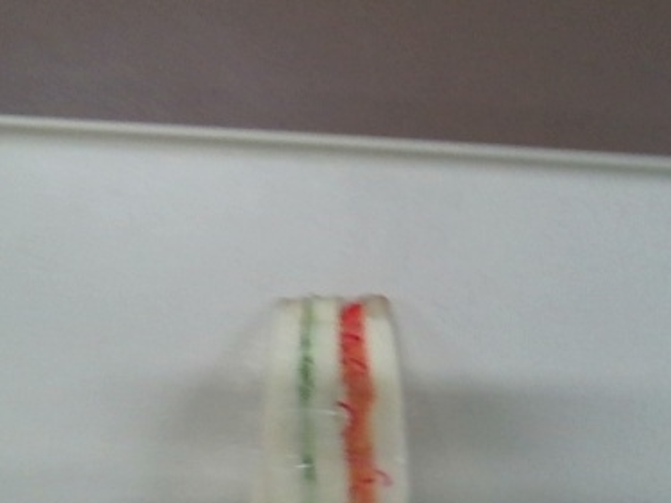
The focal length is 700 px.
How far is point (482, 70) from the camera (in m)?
0.290
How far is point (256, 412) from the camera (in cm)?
30.1
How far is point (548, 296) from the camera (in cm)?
30.1
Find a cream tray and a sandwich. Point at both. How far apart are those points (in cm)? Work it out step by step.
Cream tray: at (68, 348), depth ≈ 29.6 cm
Sandwich: at (326, 491), depth ≈ 24.7 cm
Gap in the image plane ≈ 12.0 cm
Depth gap = 29.6 - 24.7 = 4.9 cm
Straight-line distance = √(gap in the image plane² + depth gap²) = √(12.0² + 4.9²) = 13.0 cm
